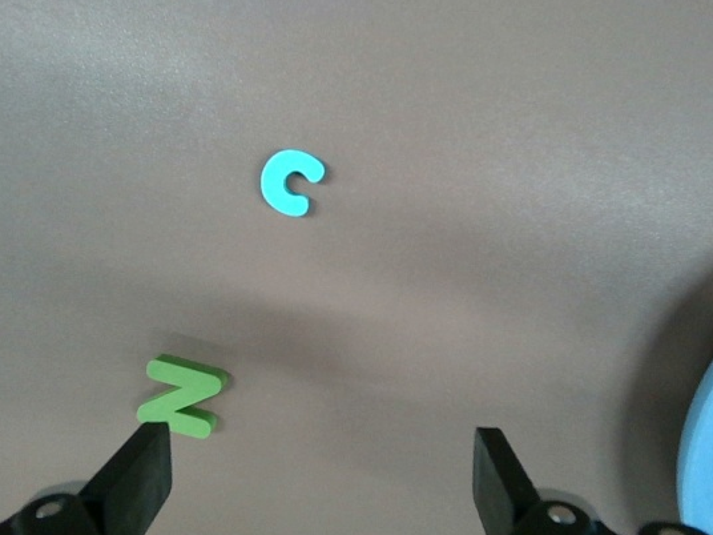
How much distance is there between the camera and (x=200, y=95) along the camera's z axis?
197 mm

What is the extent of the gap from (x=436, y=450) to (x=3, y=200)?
8.23 inches

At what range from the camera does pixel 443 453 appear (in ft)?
0.74

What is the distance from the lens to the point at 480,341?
0.22 meters

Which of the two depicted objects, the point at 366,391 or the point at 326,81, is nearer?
the point at 326,81

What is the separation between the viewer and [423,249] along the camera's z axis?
209mm

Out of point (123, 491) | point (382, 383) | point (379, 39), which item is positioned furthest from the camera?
point (382, 383)

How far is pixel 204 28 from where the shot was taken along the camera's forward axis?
0.19 m

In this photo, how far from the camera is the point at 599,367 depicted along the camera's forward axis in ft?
0.72

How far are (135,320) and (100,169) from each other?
63 millimetres

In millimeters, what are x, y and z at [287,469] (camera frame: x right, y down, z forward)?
(-30, 89, 229)

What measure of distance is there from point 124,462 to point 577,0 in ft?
0.70

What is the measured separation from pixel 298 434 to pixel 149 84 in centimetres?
15.6

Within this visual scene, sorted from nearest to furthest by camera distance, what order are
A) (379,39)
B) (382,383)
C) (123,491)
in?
(123,491), (379,39), (382,383)

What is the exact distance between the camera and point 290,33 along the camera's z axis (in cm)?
19.3

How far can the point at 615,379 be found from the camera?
0.721 feet

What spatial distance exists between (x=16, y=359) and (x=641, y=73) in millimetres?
281

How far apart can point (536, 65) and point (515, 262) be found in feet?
0.25

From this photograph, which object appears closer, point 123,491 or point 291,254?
point 123,491

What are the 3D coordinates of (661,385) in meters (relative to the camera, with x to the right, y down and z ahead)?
(0.130, 0.050, 0.220)

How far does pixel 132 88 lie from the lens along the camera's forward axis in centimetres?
19.7

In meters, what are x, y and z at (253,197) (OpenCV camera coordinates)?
(-0.041, -0.028, 0.205)

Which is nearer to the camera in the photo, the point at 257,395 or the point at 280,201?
the point at 280,201
